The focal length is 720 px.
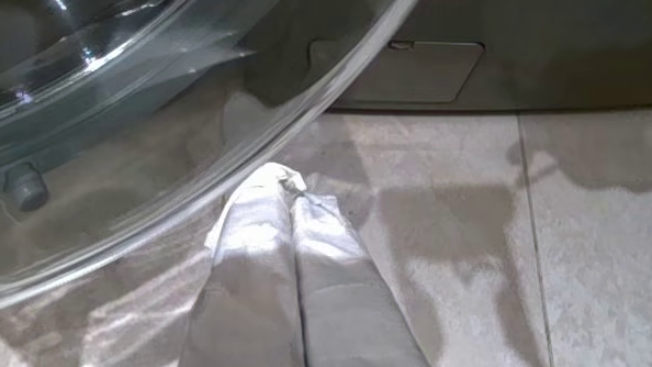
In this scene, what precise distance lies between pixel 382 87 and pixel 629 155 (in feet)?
0.988

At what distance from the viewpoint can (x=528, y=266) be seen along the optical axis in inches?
31.19

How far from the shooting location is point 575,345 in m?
0.761

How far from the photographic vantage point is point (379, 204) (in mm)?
804

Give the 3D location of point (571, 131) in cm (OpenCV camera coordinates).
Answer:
(27.6, -5.8, 86.8)

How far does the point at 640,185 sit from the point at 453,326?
0.904ft

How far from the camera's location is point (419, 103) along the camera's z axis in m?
0.821

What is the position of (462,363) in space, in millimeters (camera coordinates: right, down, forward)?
(137, 186, 742)

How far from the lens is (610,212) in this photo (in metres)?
0.829

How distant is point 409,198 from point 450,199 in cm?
4.5

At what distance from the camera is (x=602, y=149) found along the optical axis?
861 millimetres

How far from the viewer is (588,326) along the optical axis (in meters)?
0.771

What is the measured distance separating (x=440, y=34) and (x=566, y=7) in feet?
0.355

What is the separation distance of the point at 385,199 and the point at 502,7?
24.3 cm

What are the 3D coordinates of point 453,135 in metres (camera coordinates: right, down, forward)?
(0.141, -0.053, 0.850)

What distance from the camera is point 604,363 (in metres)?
0.757

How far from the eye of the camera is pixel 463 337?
2.470ft

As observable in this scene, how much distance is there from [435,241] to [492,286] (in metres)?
0.076
